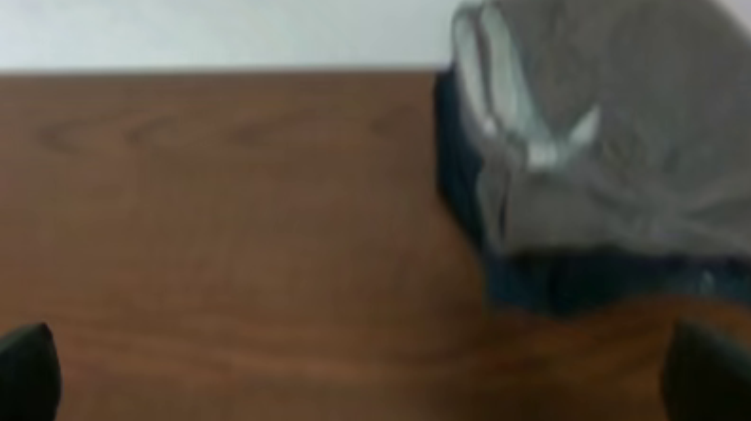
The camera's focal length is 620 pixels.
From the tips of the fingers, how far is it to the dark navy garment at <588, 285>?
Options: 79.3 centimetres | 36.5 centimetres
36.5 centimetres

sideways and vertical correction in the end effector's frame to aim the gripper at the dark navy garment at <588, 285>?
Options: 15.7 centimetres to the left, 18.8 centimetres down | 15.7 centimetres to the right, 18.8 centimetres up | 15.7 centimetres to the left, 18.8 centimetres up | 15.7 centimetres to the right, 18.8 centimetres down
15.7 centimetres to the right, 18.8 centimetres down

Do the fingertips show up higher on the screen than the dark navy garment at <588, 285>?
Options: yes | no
no

